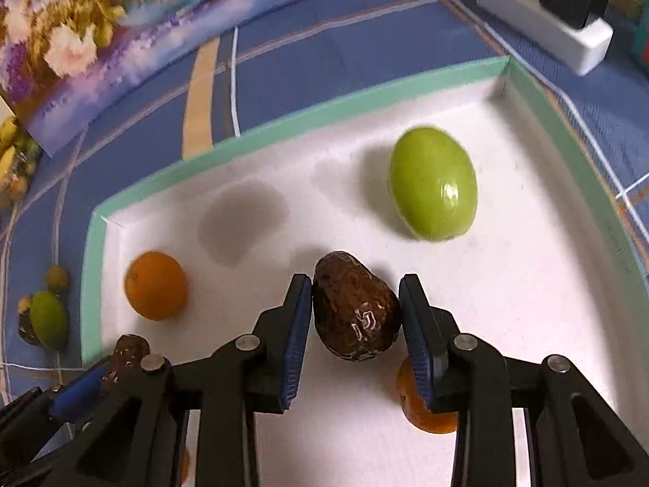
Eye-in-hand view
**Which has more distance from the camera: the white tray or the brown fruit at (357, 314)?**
the white tray

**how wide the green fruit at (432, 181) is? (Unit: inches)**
1.4 inches

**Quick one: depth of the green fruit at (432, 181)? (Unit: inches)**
4.7 inches

